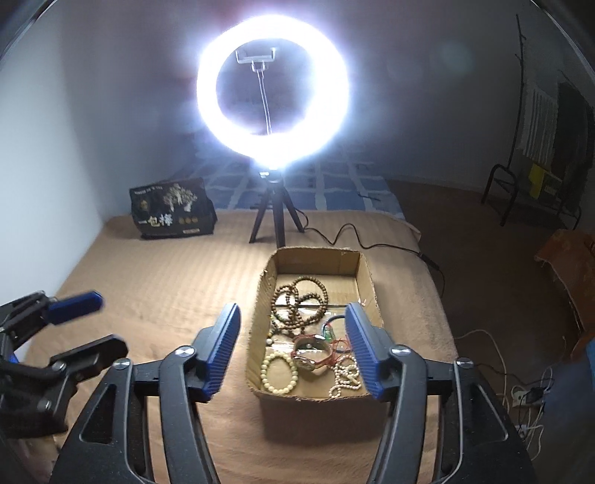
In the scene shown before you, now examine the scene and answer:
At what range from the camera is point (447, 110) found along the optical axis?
1151mm

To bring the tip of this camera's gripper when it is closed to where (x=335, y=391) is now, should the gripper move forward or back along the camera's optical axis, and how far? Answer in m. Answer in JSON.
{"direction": "forward", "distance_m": 0.136}

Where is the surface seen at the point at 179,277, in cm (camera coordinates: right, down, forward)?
(-24.7, 6.6, 45.2)

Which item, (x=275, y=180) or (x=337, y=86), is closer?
(x=337, y=86)

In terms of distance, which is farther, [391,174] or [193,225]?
[391,174]

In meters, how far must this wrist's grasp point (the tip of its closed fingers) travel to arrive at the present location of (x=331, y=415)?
0.23

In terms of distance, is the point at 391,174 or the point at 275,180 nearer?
the point at 275,180

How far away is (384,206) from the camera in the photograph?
671 millimetres

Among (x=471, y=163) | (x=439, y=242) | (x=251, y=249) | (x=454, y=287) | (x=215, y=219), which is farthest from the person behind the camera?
(x=471, y=163)

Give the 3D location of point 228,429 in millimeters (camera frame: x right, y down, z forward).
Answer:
(-87, 246, 227)

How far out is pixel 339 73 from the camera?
10.08 inches

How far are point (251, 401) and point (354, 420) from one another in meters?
0.14

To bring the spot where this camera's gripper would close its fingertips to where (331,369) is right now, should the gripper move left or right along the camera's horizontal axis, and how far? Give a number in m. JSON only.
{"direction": "right", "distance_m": 0.055}

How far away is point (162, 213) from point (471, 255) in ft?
4.42

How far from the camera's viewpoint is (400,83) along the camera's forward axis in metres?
1.15

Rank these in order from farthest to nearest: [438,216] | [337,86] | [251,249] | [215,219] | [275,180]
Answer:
[438,216] > [215,219] > [251,249] > [275,180] > [337,86]

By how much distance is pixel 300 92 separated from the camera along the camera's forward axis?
0.968 ft

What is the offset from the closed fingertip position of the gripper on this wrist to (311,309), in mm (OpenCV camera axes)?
(31, 69, 251)

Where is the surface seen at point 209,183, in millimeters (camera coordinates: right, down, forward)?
(-337, -258, 855)

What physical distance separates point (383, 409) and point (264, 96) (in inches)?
19.82

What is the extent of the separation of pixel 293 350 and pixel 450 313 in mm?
730

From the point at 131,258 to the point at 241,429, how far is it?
0.50 meters

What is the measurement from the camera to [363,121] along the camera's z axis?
4.544ft

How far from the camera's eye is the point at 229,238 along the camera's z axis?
0.56 metres

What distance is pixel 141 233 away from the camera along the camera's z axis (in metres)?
0.55

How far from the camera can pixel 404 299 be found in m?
0.39

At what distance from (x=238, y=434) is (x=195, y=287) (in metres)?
0.30
